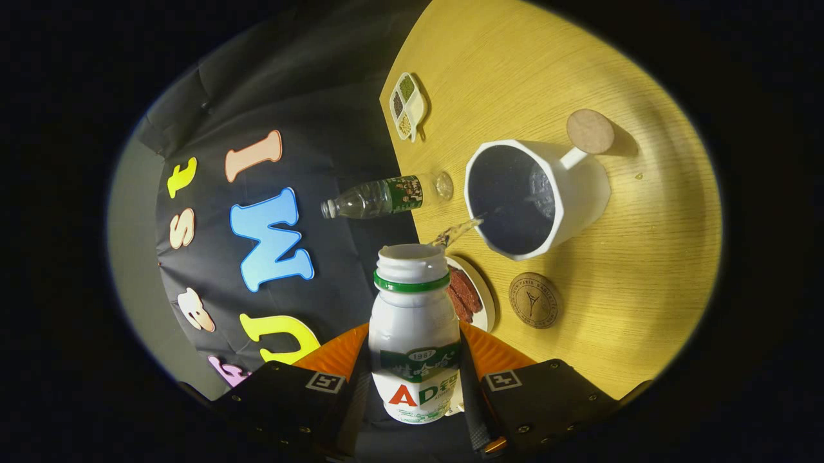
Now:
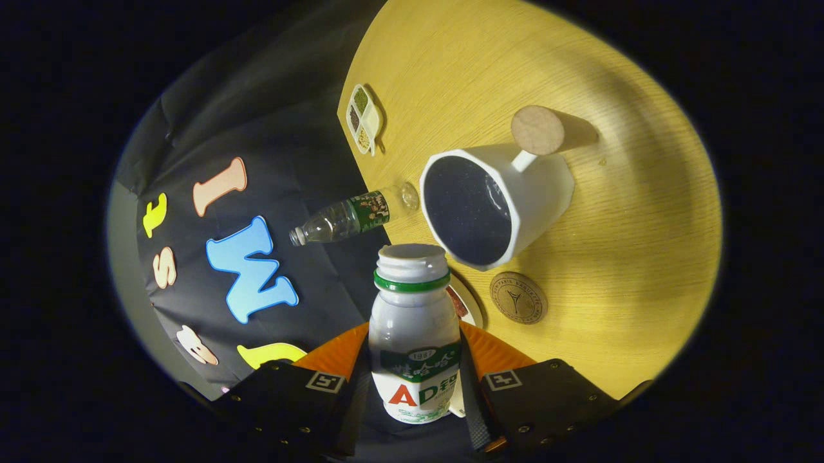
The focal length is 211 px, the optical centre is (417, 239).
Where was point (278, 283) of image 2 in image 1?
[296, 256]
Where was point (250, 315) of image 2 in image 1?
[261, 284]
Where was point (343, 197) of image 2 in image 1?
[378, 177]
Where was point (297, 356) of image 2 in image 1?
[300, 330]
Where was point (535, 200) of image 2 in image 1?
[577, 198]
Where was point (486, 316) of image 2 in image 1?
[499, 316]
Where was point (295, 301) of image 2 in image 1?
[310, 275]
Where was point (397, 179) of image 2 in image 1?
[434, 167]
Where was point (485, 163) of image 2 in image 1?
[537, 155]
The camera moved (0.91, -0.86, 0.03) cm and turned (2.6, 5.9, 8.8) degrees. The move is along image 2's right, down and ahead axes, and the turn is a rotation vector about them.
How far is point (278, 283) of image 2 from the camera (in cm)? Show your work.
Match in image 1: (296, 256)
Lens distortion: too large to triangulate
Depth ≈ 57.7 cm
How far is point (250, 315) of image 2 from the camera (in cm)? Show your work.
Match in image 1: (261, 284)
Lens distortion: too large to triangulate
Depth ≈ 52.2 cm
